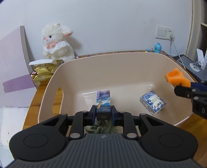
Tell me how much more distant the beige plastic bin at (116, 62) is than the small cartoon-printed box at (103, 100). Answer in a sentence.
The extra depth of the beige plastic bin at (116, 62) over the small cartoon-printed box at (103, 100) is 10.5 centimetres.
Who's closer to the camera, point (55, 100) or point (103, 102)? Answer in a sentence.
Out of point (55, 100) and point (103, 102), closest to the camera is point (103, 102).
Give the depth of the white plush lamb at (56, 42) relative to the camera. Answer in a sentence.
Judging by eye, the white plush lamb at (56, 42) is 36.6 centimetres from the camera.
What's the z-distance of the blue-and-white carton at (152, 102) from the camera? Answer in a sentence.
The blue-and-white carton at (152, 102) lies at roughly 23.0 centimetres from the camera.
